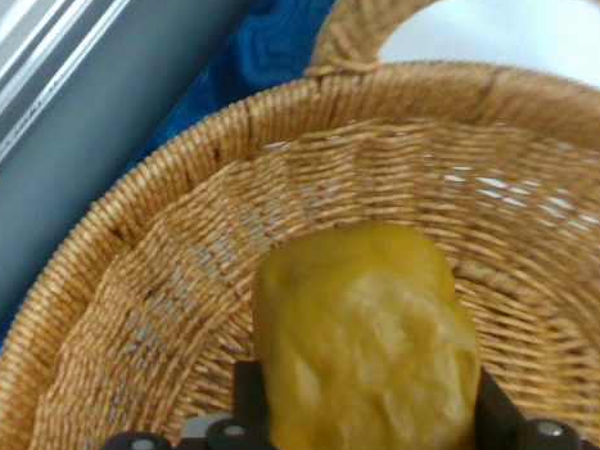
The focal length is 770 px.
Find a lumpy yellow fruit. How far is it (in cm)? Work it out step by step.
Pixel: (370, 351)
Endpoints: (264, 374), (480, 370)
Apparent size = sqrt((480 - 264)**2 + (374 - 370)**2) = 216 px
Actual size ~ 4.3 cm
Depth = focal length * actual size / apparent size = 770 * 4.3 / 216 = 15.3 cm
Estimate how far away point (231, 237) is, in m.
0.279
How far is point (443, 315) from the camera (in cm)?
15.6
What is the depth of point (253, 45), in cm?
58.6
